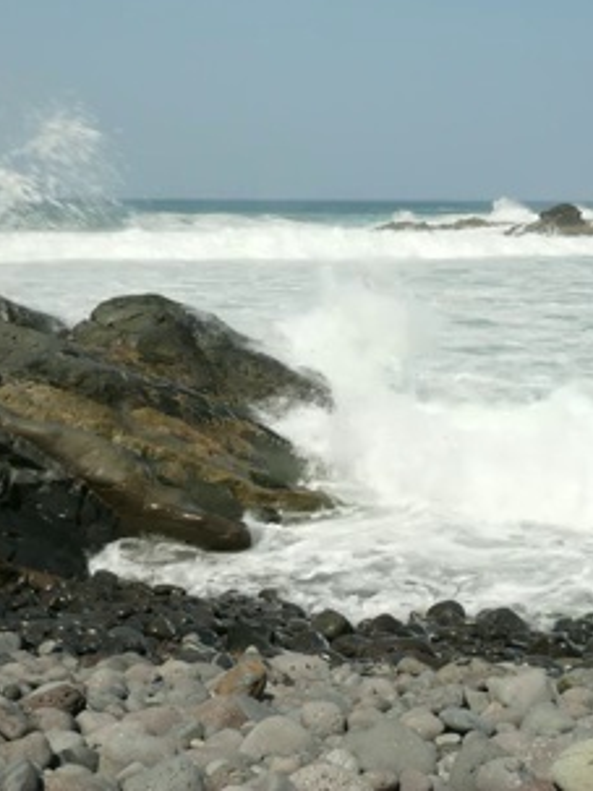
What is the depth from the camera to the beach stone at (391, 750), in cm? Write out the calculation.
Edge pixels: (345, 739), (438, 755)
Real span across the view ≈ 27.1 cm
Apparent span = √((438 − 345)² + (755 − 739)²) = 94 px
Focal length ≈ 1390 px
Depth = focal length × real span ÷ apparent span = 1390 × 27.1 ÷ 94 = 400.7 cm
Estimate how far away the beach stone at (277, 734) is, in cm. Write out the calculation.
Edge pixels: (240, 746), (314, 740)
Real span across the view ≈ 21.8 cm
Apparent span = √((314 − 240)² + (746 − 740)²) = 74 px
Depth = focal length × real span ÷ apparent span = 1390 × 21.8 ÷ 74 = 409.5 cm
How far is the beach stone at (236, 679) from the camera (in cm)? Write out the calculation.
Edge pixels: (214, 679), (268, 679)
Real span across the view ≈ 18.7 cm
Apparent span = 268 − 214 = 54 px
Depth = focal length × real span ÷ apparent span = 1390 × 18.7 ÷ 54 = 481.4 cm
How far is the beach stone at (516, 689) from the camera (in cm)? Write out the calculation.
Edge pixels: (492, 699), (553, 683)
Real span across the view ≈ 21.6 cm
Apparent span = √((553 − 492)² + (699 − 683)²) = 63 px
Depth = focal length × real span ÷ apparent span = 1390 × 21.6 ÷ 63 = 476.6 cm
